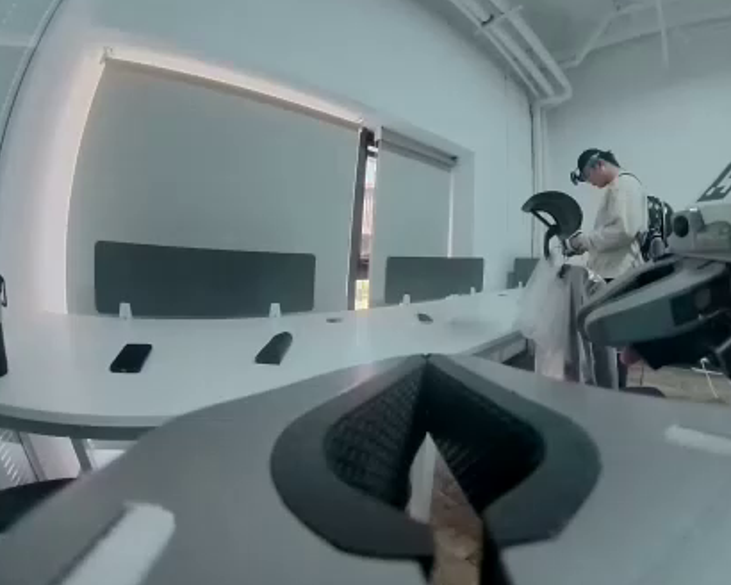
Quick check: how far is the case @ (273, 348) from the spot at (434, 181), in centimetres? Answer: 175.5 cm or so.
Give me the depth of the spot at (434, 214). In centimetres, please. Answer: Depth: 199.7 cm.
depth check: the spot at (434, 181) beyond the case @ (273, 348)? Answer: Yes
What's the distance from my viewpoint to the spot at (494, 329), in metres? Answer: I'd estimate 1.037 m.
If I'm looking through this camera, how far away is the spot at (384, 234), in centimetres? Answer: It's roughly 173.6 cm from the lens.
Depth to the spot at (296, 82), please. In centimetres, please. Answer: Close to 107.4 cm.
